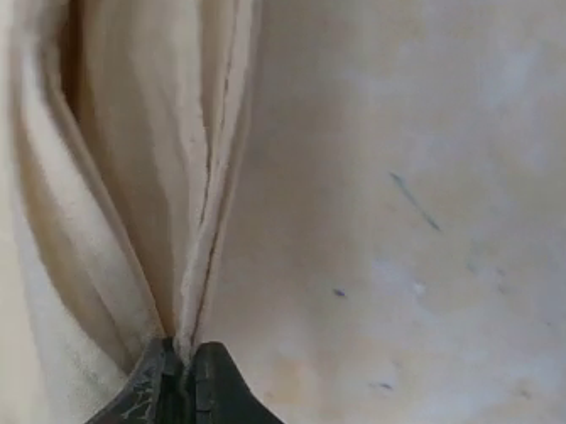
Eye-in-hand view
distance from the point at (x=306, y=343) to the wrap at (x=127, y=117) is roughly 9.7 cm
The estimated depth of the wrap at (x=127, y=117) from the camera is 20.7 cm.
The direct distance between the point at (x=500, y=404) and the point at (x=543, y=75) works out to 10.4 cm.
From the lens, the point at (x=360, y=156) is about 22.9 cm away.
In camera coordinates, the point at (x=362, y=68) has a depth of 23.1 cm.
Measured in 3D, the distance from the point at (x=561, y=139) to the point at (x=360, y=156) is 6.1 cm.
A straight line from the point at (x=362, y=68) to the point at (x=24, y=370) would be 15.8 cm long.
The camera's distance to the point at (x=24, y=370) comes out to 22.5 cm.
